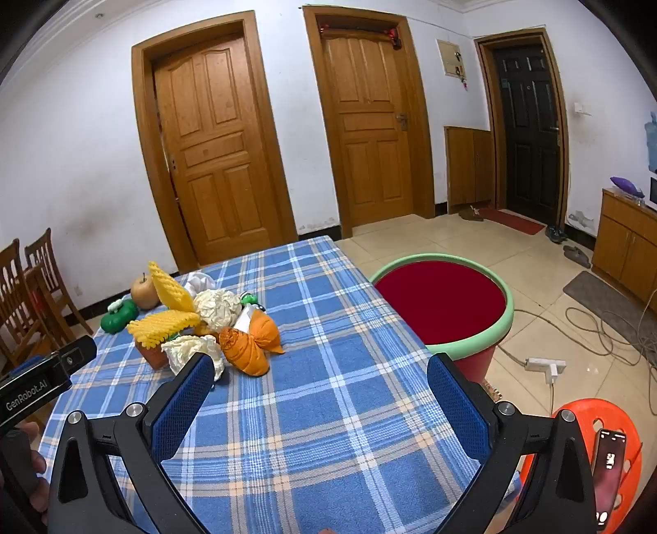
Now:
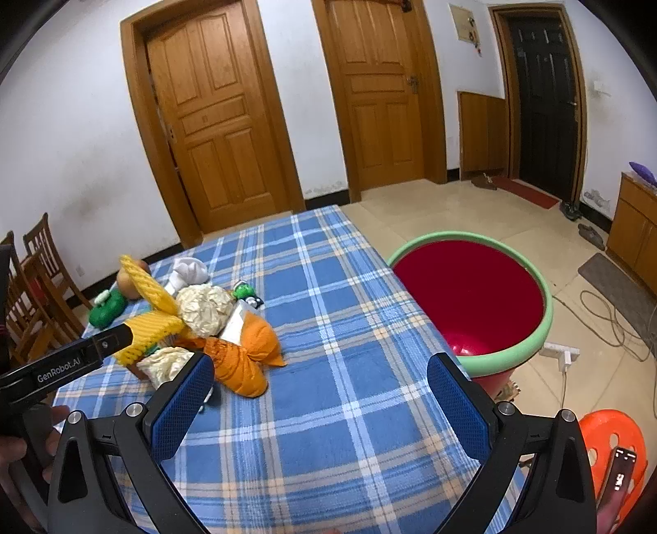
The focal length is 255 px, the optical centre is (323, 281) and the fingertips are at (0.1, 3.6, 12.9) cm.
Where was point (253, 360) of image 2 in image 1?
[258, 345]
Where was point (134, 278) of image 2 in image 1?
[160, 280]
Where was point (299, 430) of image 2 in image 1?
[295, 398]
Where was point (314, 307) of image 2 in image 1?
[307, 312]
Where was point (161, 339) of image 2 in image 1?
[180, 330]
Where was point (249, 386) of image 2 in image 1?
[255, 365]
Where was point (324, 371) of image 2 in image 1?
[315, 355]
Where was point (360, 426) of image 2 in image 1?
[345, 394]
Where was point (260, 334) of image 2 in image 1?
[264, 326]
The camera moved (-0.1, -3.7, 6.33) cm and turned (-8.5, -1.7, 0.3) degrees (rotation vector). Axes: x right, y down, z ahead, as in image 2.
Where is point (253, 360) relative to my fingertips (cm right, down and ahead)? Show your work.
Match in image 1: (258, 345)
Lens distortion: small
Corrected for the turn = (258, 345) rotated by (8.5, 1.7, -0.3) degrees = (268, 306)
Parallax in y = 306 - 360 = -54 px
Pixels from centre = 306 - 281 = 25 px
Depth = (focal length × move down - pixels from centre × move ahead) / parallax = (255 × (-3.7) - 25 × 6.33) / (-54) = (-943.5 - 158.25) / (-54) = -1101.75 / (-54) = 20.4 cm
Right of the camera ≈ -5.9 cm
Down from the camera ≈ 6.7 cm
From the fingertips = (right, down, depth) - fingertips = (-5.9, 6.7, 20.4) - (0.1, 3.6, 12.9) = (-6.0, 3.1, 7.5) cm
Would closing now pinch that exact spot? no
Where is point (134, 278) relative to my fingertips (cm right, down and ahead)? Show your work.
Match in image 1: (160, 280)
Lens distortion: too large to triangulate
Depth by eye ≈ 20.5 cm
Right of the camera ≈ -19.0 cm
Down from the camera ≈ -0.2 cm
From the fingertips = (right, down, depth) - fingertips = (-19.0, -0.2, 20.5) - (0.1, 3.6, 12.9) = (-19.1, -3.8, 7.6) cm
Would closing now pinch that exact spot? no
